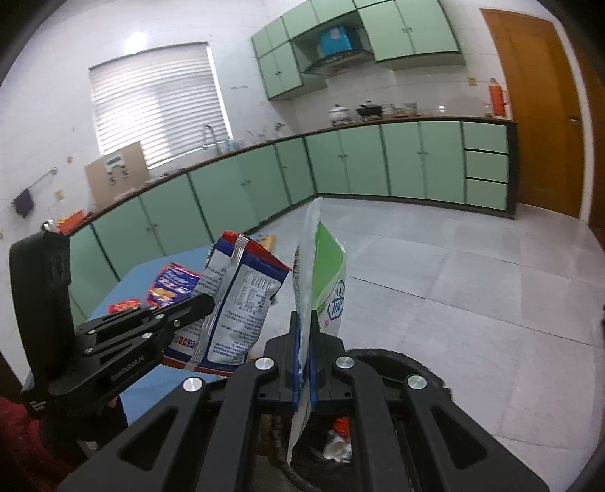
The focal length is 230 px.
In the comparison between the blue-and-white snack bag located at x=238, y=303 and the point at x=474, y=128, the closer to the camera is the blue-and-white snack bag located at x=238, y=303.
Of the green-and-white wrapper located at x=321, y=281 and the point at x=182, y=185, the one sitting further away is the point at x=182, y=185.
Along the camera's viewing axis, the point at x=450, y=180 is 1.5m out.
From the blue-and-white snack bag located at x=238, y=303 to the green-and-white wrapper located at x=321, y=281 it is 0.1m.
